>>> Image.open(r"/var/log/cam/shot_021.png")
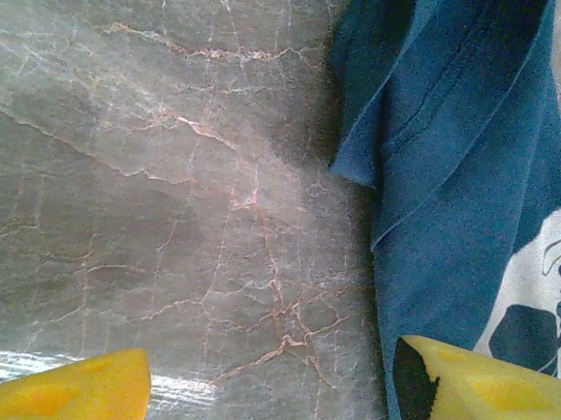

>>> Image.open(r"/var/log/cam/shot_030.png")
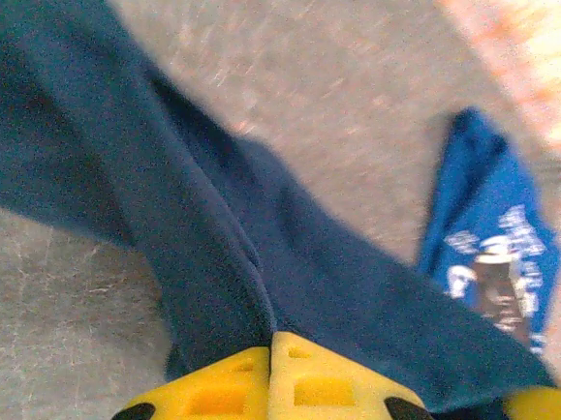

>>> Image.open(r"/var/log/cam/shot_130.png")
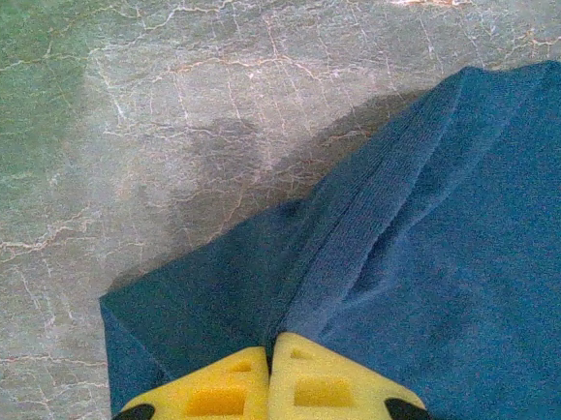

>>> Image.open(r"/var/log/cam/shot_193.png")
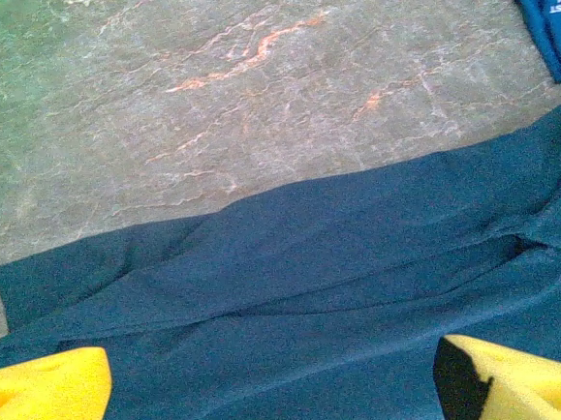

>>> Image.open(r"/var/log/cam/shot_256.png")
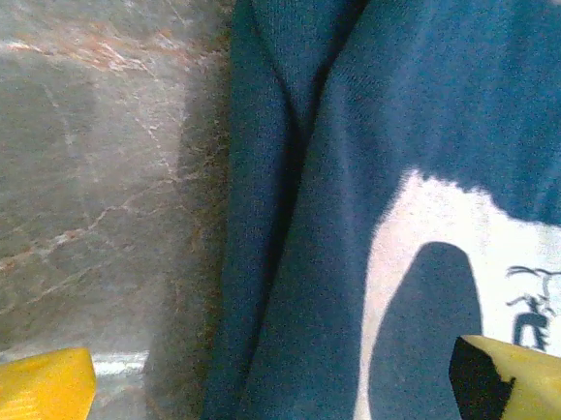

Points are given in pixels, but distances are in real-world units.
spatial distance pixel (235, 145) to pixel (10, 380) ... 7.2 centimetres
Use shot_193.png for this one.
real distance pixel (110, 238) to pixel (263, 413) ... 16.6 centimetres
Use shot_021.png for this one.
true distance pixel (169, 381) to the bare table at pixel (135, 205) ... 6.8 centimetres
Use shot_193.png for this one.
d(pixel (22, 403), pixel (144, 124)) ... 27.7 centimetres
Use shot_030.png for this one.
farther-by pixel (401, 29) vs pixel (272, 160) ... 10.7 centimetres
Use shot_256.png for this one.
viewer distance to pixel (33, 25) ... 8.8 centimetres
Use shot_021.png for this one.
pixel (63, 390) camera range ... 6.9 centimetres
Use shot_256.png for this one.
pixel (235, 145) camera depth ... 10.2 centimetres
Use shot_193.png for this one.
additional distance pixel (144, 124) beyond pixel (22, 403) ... 24.8 centimetres
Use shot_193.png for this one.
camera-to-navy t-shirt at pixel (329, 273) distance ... 29.5 centimetres
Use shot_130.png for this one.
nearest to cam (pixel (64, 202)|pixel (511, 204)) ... Pixel (64, 202)
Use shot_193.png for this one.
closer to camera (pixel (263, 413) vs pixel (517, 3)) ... Pixel (263, 413)
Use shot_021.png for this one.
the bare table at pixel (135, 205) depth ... 12.3 centimetres
